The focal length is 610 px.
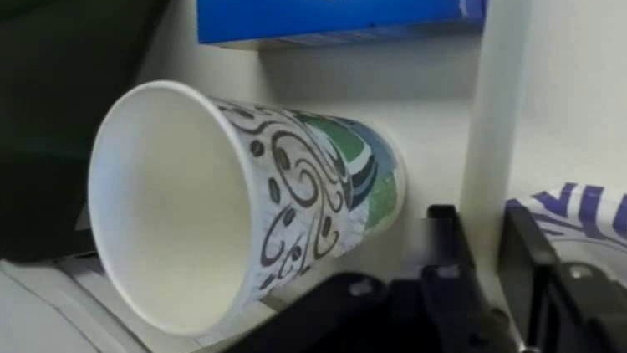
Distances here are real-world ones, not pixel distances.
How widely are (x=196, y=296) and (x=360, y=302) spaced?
0.410 feet

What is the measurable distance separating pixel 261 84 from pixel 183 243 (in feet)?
0.396

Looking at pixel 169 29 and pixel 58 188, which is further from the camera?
pixel 58 188

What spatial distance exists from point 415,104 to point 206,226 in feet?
0.353

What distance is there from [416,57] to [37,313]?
0.653ft

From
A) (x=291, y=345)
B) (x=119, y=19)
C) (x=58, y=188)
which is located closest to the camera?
(x=291, y=345)

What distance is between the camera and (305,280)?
32.7 cm

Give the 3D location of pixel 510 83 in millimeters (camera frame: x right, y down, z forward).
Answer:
(51, -24, 156)

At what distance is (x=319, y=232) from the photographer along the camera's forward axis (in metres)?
0.222

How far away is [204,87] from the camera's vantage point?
0.362m

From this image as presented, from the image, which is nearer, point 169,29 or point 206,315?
point 206,315

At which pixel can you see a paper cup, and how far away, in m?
[268, 200], 0.194 m

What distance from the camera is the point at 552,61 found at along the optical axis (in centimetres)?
23.7

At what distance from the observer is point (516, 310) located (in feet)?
0.471

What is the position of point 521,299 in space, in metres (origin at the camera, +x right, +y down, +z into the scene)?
(0.049, 0.029, 0.139)

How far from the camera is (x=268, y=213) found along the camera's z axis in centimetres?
19.4

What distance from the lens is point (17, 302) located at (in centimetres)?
28.1

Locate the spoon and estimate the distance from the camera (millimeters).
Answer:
[500, 68], 155 millimeters

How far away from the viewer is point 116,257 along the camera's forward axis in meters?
0.237
